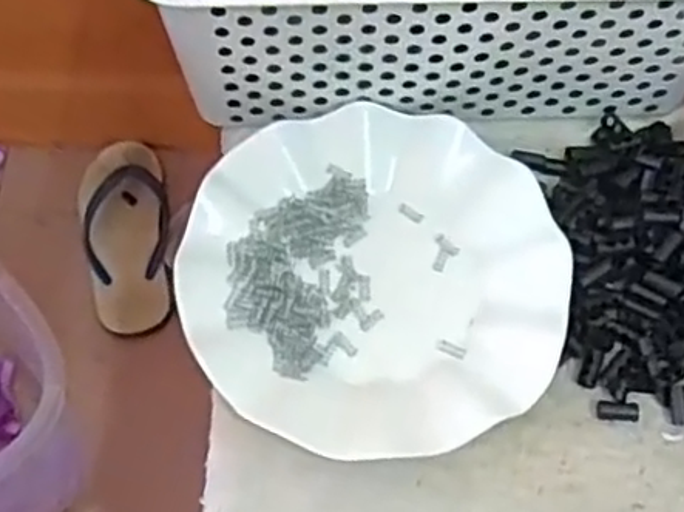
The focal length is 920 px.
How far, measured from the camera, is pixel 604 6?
1.367ft

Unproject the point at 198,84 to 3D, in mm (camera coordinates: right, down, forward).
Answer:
(-72, -87, 464)

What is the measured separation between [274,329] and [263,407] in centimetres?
4.0

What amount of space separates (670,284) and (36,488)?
25.80 inches

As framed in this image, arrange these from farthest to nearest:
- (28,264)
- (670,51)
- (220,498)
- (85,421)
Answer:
(28,264), (85,421), (670,51), (220,498)

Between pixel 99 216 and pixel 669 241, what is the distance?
701mm

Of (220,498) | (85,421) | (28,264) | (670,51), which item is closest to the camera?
(220,498)

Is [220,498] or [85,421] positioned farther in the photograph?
[85,421]

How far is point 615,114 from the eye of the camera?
496mm

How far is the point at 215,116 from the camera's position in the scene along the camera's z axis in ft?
1.61

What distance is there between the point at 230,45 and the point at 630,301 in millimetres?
228

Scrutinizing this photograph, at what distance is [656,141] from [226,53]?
0.744ft

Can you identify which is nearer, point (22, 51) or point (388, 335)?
point (388, 335)

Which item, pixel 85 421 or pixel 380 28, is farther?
pixel 85 421

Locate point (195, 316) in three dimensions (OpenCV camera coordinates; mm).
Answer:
(-68, 28, 427)

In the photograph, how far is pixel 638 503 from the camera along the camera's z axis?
41.1cm

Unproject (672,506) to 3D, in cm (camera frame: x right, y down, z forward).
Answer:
(14.9, 11.3, 41.0)

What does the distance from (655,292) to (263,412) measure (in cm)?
19.7

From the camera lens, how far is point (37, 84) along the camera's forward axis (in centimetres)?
97.1

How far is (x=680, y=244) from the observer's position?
17.18 inches

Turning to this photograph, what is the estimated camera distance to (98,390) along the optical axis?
0.92 meters

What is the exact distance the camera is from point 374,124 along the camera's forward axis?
0.49 meters

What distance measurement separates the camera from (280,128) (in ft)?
1.57
